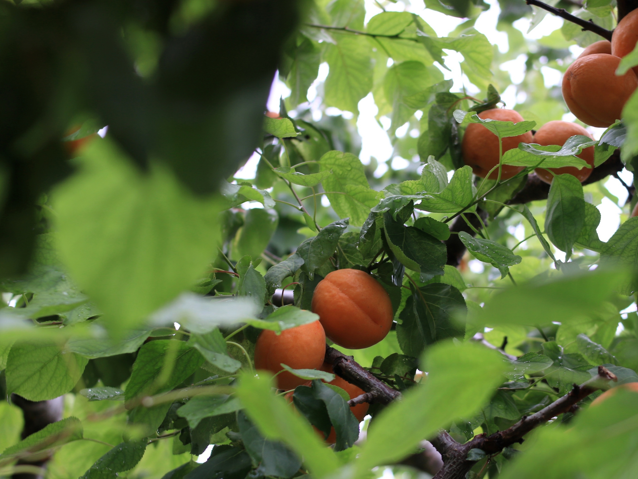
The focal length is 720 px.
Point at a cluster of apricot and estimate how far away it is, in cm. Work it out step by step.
Position in the image: (336, 323)
Edge pixels: (277, 380), (379, 285)
Size in the image = √((379 − 277)² + (380 − 285)²) = 139 px
Real size ≈ 8.5 cm
Distance from the camera = focal length × real size / size in the image = 720 × 8.5 / 139 = 44.0 cm
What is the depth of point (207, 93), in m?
0.18
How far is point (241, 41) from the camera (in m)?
0.18
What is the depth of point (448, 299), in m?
0.46
